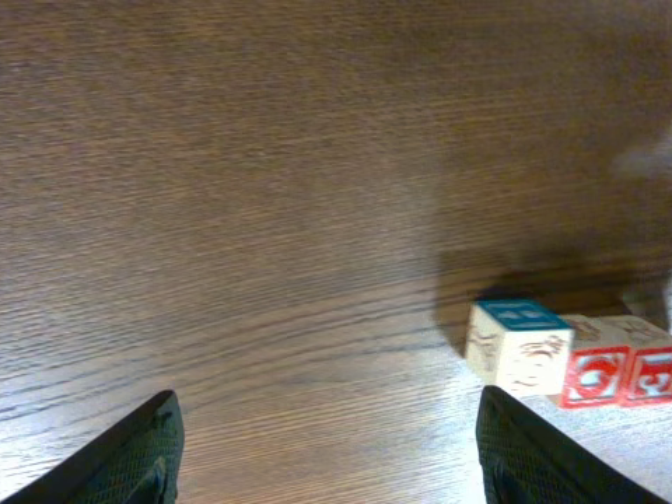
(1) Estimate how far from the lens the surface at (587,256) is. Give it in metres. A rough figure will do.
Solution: 0.21 metres
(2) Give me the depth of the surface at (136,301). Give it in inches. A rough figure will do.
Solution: 7 inches
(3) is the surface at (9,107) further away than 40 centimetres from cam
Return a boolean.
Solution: False
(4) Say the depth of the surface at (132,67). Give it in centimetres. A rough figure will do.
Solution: 15 centimetres
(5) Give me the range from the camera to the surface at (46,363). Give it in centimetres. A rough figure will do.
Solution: 18 centimetres
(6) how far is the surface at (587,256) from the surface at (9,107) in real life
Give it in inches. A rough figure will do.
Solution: 9 inches
